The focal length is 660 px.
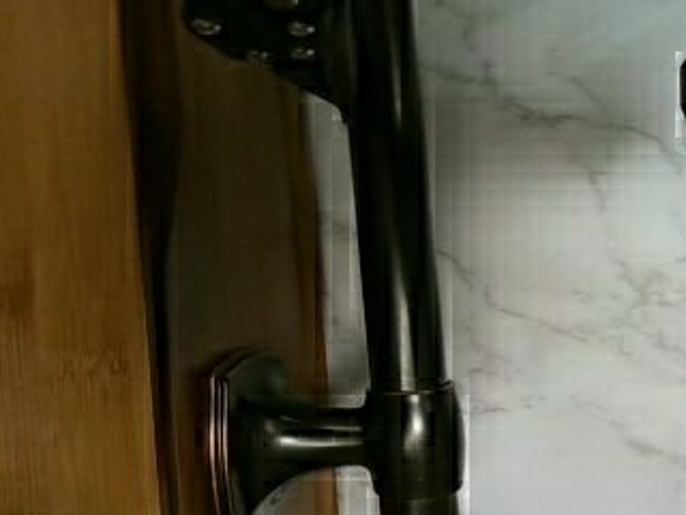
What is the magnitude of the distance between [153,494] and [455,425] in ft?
0.26

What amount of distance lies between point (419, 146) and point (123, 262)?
3.23 inches

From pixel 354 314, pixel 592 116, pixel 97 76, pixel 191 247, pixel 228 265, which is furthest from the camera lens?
pixel 354 314

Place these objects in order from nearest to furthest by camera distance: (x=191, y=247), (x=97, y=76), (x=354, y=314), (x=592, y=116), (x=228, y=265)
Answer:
(x=97, y=76) < (x=191, y=247) < (x=228, y=265) < (x=592, y=116) < (x=354, y=314)

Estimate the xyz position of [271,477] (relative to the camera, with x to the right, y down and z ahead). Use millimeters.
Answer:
(-19, 59, 180)

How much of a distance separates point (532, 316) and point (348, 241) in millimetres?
78

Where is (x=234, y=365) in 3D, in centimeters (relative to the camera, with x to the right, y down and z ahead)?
(-2.9, 3.0, 18.4)

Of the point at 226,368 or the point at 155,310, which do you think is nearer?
the point at 155,310

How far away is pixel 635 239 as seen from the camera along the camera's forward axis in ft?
0.78

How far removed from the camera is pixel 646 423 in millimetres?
237

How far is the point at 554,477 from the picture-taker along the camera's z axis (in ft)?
0.81

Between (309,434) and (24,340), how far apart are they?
74 mm

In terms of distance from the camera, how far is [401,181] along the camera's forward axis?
17.7 centimetres

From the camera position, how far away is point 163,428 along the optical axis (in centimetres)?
15.1

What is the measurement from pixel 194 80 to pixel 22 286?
6.7 centimetres

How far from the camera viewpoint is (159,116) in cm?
16.1

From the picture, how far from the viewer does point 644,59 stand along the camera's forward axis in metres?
0.23

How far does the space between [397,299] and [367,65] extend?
63 millimetres

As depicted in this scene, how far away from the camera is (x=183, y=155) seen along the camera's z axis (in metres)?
0.17

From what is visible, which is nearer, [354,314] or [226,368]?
[226,368]

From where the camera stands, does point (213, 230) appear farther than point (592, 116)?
No

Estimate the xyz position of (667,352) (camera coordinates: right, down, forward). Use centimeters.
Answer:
(11.8, 3.5, 23.4)

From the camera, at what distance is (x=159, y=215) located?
0.518ft
